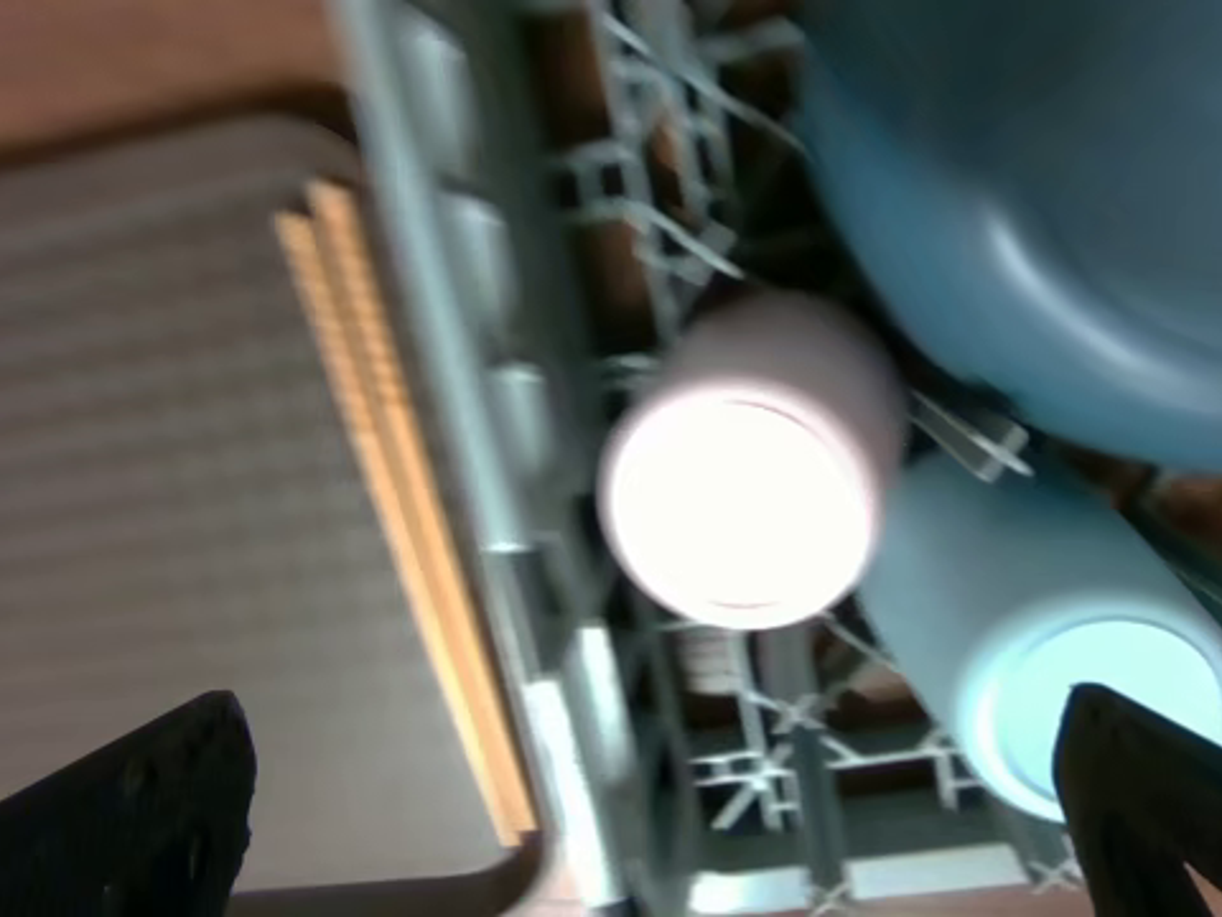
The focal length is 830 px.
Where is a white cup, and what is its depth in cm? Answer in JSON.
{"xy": [752, 457], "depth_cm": 16.0}
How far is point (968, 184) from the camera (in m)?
0.15
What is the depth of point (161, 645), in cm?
31.3
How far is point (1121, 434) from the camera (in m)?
0.17
